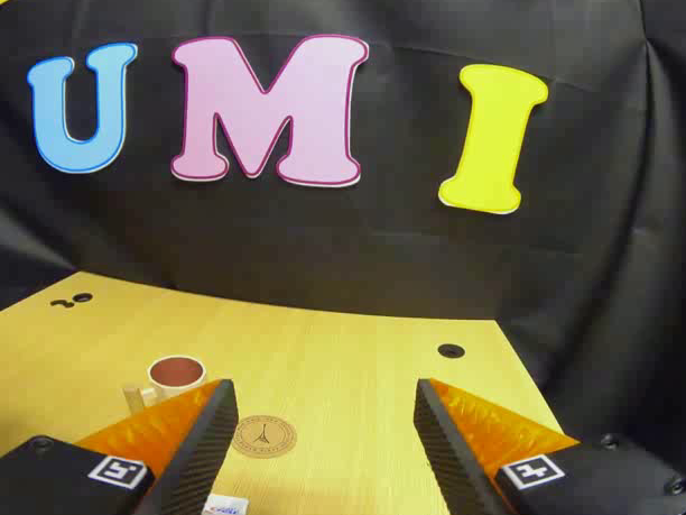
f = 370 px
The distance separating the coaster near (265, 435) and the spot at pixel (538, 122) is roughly 27.8in.
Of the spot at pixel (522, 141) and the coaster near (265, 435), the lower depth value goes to the coaster near (265, 435).
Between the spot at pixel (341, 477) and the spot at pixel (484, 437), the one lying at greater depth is the spot at pixel (341, 477).
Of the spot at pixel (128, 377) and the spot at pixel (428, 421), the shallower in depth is the spot at pixel (428, 421).
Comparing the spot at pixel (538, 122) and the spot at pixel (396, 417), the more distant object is the spot at pixel (538, 122).
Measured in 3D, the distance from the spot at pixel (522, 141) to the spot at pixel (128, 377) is 31.9in.
